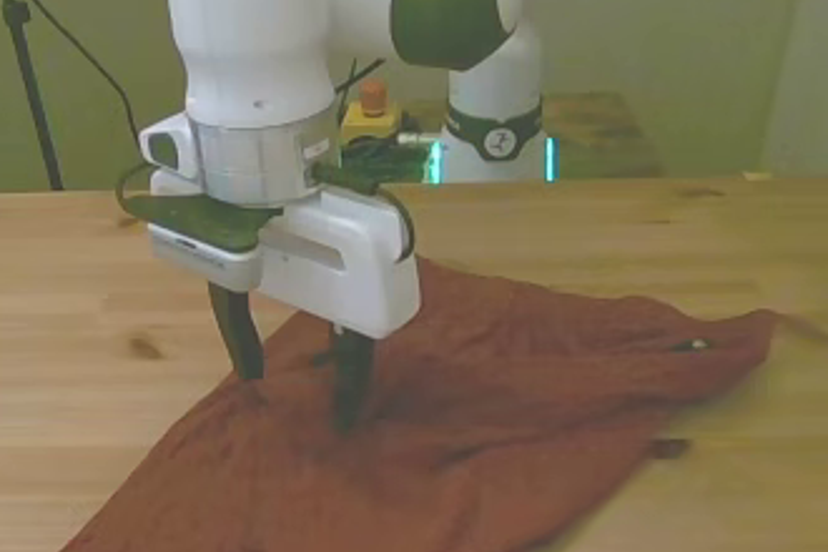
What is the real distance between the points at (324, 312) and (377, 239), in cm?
6.9
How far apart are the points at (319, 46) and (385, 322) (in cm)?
15.8
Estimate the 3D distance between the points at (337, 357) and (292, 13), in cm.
21.4
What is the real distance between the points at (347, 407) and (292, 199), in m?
0.160
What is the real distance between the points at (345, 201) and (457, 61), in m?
0.105
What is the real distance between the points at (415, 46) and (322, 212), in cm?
10.9
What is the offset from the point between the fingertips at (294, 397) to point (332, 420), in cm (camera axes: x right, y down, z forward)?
2.7, 0.9, -3.9
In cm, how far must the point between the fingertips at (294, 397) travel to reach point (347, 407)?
5.1
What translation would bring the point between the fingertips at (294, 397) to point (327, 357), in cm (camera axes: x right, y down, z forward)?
2.4, -3.4, -6.4
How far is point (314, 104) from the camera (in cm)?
55.0
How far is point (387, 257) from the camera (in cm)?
55.2
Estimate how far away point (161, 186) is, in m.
0.645
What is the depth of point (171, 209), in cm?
65.5
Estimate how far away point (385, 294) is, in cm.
55.7
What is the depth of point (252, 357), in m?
0.702
